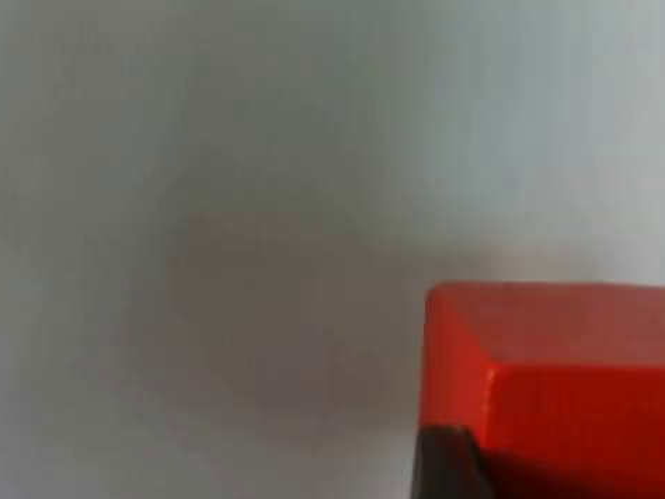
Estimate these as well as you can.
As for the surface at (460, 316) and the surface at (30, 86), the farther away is the surface at (30, 86).
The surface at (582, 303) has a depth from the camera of 16.0 centimeters.
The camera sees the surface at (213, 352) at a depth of 19.0 centimeters.
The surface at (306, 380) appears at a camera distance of 19.1 centimeters.
